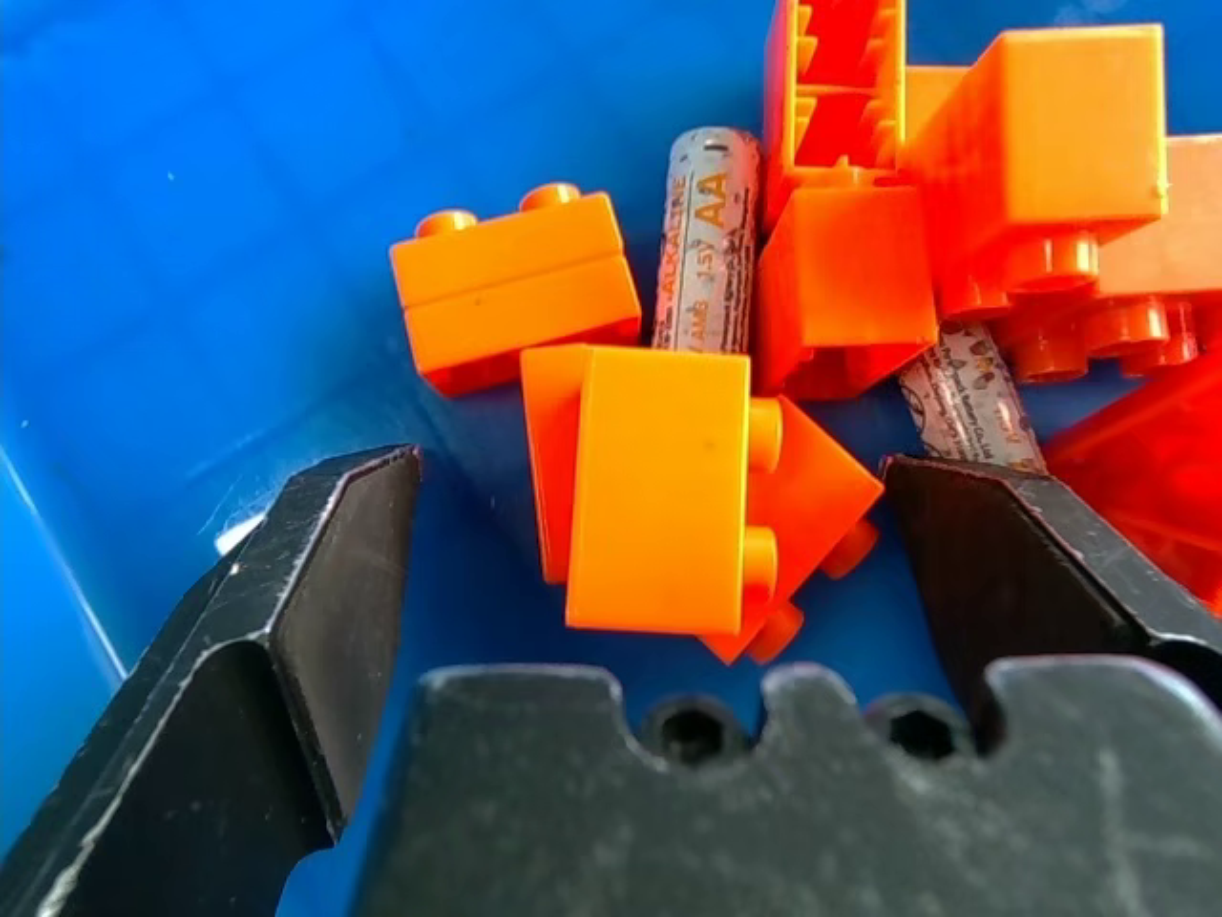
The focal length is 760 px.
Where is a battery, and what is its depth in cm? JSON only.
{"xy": [707, 268], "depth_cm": 10.6}
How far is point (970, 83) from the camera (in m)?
0.081
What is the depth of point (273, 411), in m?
0.114
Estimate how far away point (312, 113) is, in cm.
12.5
